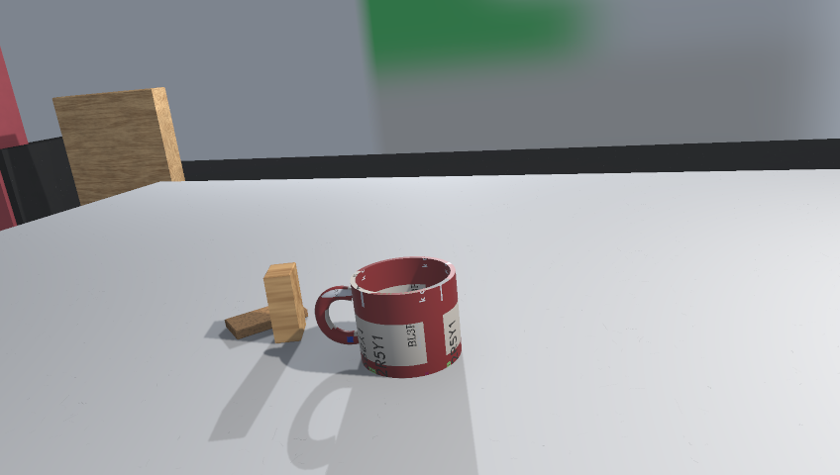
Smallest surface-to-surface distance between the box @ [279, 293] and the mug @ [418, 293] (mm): 36 mm
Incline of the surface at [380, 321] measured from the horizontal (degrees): 90 degrees
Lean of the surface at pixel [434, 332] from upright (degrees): 0 degrees
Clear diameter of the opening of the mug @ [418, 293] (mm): 67 mm
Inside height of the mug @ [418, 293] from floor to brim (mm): 58 mm
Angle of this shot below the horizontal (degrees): 17 degrees
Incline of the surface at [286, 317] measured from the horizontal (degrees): 90 degrees
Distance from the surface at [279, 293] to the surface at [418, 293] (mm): 128 mm
